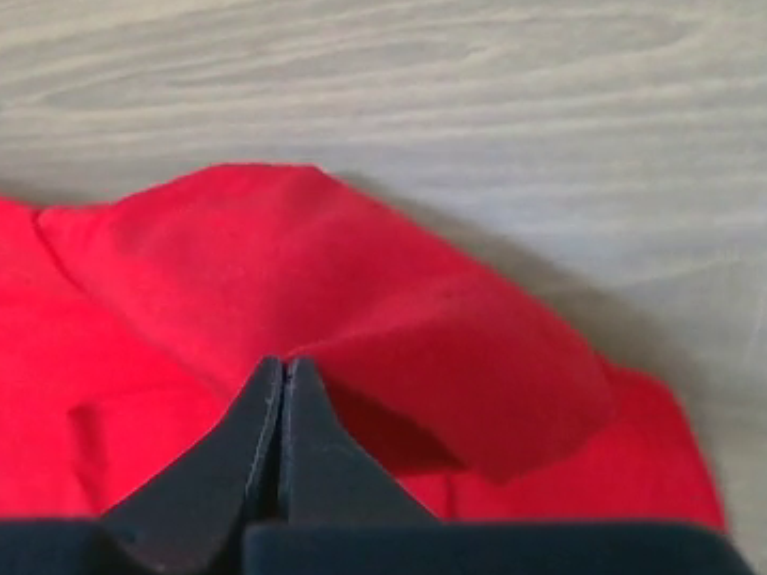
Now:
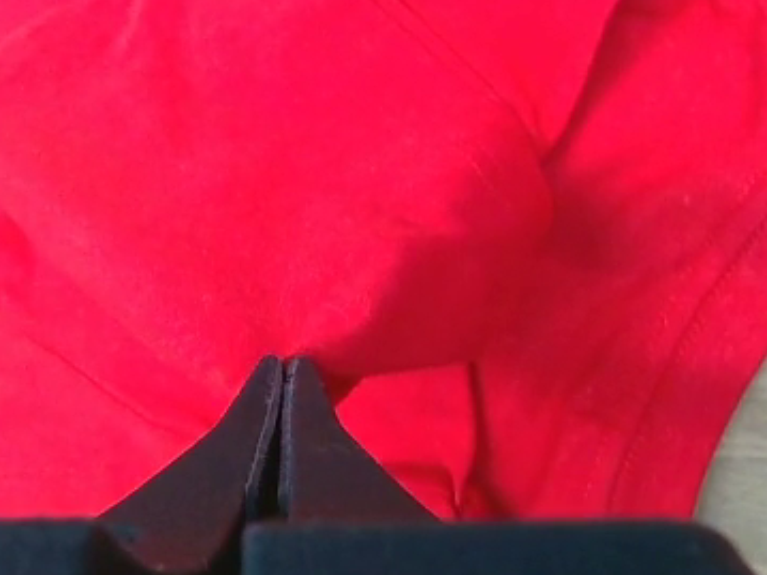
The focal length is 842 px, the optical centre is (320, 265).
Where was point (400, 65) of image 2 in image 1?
out of view
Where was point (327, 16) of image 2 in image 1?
out of view
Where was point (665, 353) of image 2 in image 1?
out of view
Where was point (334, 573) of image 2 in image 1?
on the gripper
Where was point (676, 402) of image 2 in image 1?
out of view
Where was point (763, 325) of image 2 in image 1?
out of view
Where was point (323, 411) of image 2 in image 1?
on the gripper
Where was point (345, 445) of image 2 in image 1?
on the gripper
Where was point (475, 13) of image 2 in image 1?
out of view
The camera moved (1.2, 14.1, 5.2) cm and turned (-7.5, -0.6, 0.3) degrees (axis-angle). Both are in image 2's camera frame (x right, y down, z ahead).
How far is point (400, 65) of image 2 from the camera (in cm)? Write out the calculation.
Match in image 1: out of view, so can't triangulate
Estimated depth ≈ 21.2 cm
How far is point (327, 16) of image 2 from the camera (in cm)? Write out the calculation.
Match in image 1: out of view, so can't triangulate
Estimated depth ≈ 22.2 cm
